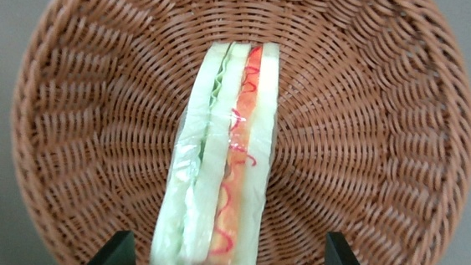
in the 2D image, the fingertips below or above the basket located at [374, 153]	below
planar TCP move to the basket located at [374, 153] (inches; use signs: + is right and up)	(4.0, 0.9)
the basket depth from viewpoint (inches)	9.7
